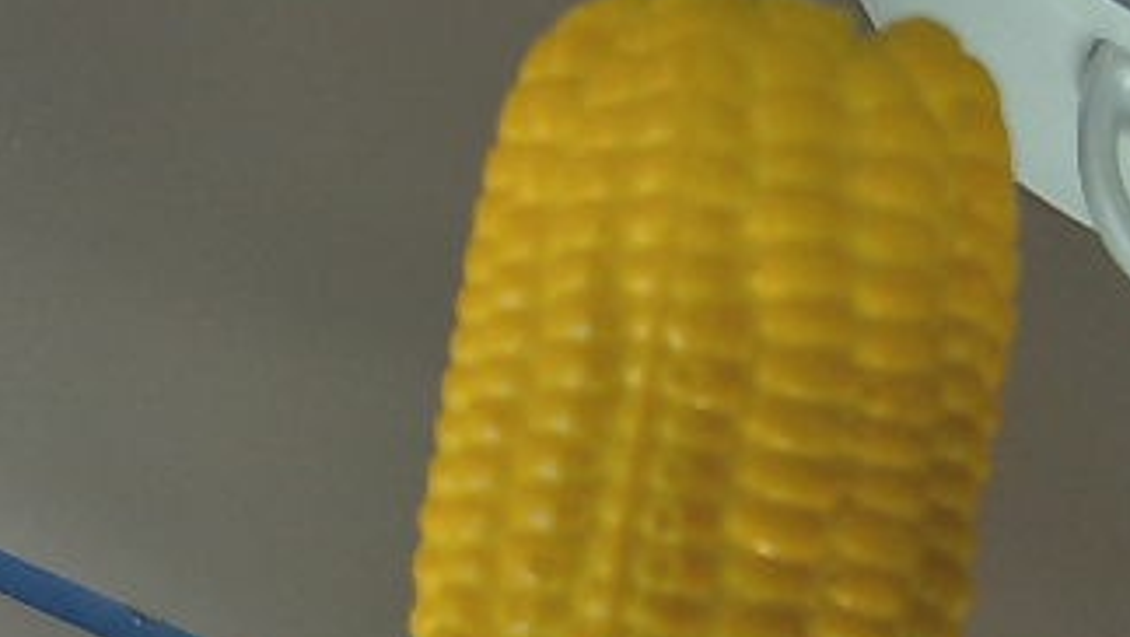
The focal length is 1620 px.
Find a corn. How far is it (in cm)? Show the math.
Location: (736, 316)
Opposite edges: (420, 528), (962, 616)
Size in pixels = sqrt((962 - 420)**2 + (616 - 528)**2) = 549 px
Actual size ~ 4.7 cm
Distance = focal length * actual size / size in pixels = 1620 * 4.7 / 549 = 13.9 cm
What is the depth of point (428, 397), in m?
0.408
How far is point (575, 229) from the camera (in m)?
0.141
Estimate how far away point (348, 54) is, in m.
0.432
